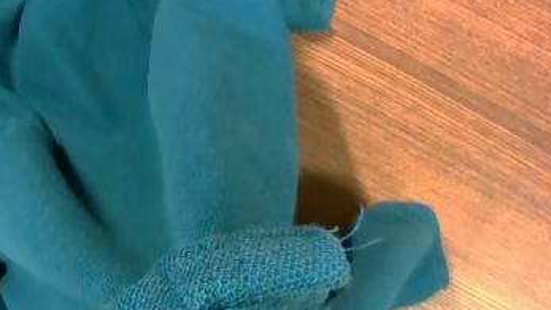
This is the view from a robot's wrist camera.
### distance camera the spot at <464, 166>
39 cm.

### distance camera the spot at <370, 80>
39 cm.

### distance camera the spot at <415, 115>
39 cm.

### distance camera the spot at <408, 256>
34 cm.

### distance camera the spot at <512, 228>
38 cm.

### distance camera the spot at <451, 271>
37 cm.

